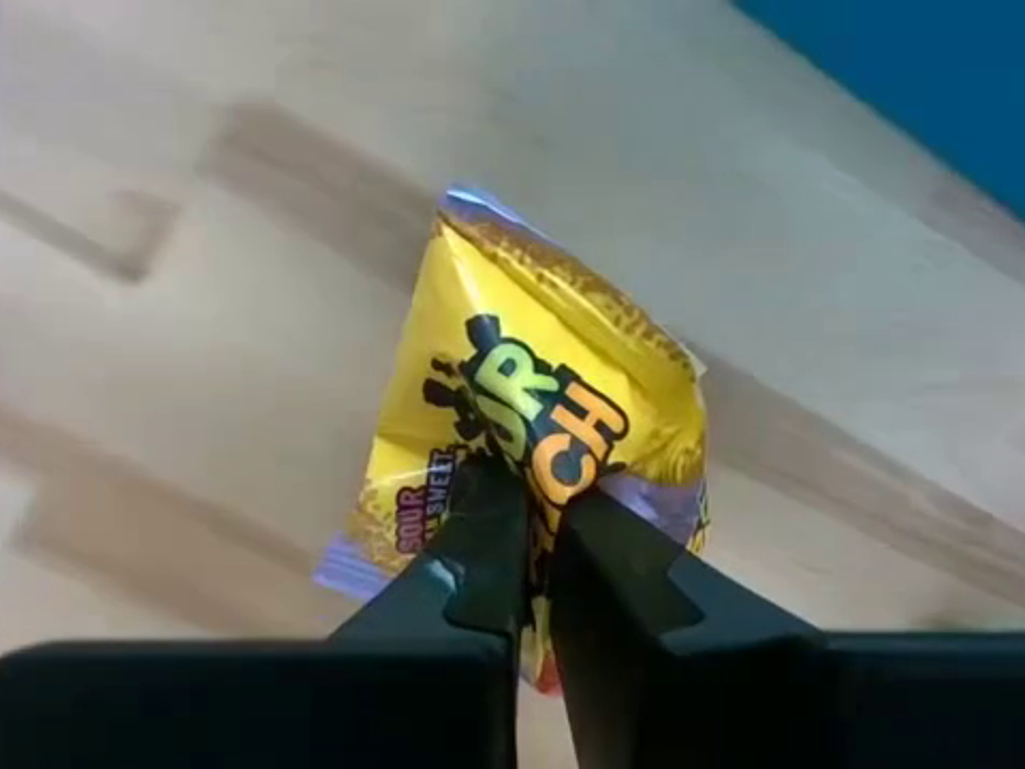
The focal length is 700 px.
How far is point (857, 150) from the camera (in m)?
0.138
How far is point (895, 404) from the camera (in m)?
0.144
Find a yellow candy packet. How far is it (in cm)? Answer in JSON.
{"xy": [545, 381], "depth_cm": 9.5}
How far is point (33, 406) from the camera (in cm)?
13.7
